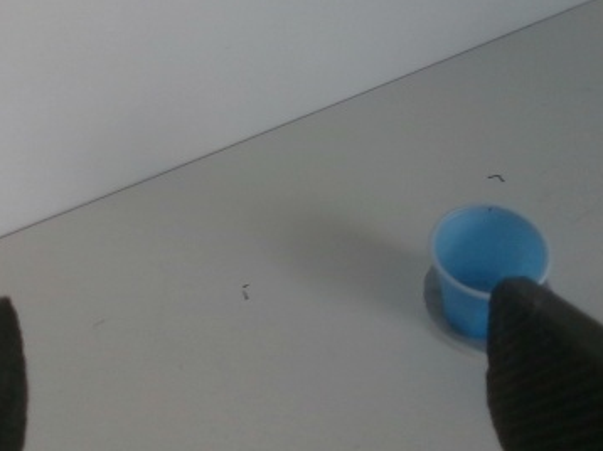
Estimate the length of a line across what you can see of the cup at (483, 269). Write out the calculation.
True size ≈ 7.6 cm
Endpoints: (438, 280), (549, 255)
Size in pixels = √((549 - 438)² + (280 - 255)²) = 114 px
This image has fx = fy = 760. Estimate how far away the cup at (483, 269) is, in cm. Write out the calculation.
Depth = focal length × true size / size in pixels = 760 × 7.6 / 114 = 50.7 cm
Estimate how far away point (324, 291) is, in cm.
57.8
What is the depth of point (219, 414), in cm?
51.6
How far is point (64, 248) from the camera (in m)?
0.626
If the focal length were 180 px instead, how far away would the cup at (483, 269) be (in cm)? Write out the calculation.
Depth = focal length × true size / size in pixels = 180 × 7.6 / 114 = 12.0 cm
